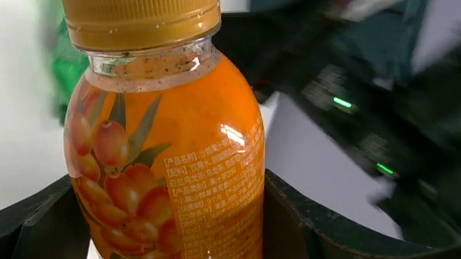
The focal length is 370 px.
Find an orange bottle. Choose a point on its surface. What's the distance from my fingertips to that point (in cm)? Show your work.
Where the fingertips would meet: at (174, 172), depth ≈ 14.9 cm
Orange bottle: at (163, 174), depth ≈ 9.2 cm
Forward = object depth - fingertip depth = 9.2 - 14.9 = -5.7 cm
Right of the fingertips ≈ -0.1 cm
Down from the fingertips ≈ -0.6 cm
Straight-line distance = sqrt(forward^2 + right^2 + down^2) = sqrt((-5.7)^2 + (-0.1)^2 + (-0.6)^2) = 5.7 cm
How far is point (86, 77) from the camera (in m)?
0.102
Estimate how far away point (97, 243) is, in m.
0.115
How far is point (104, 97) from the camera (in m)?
0.094
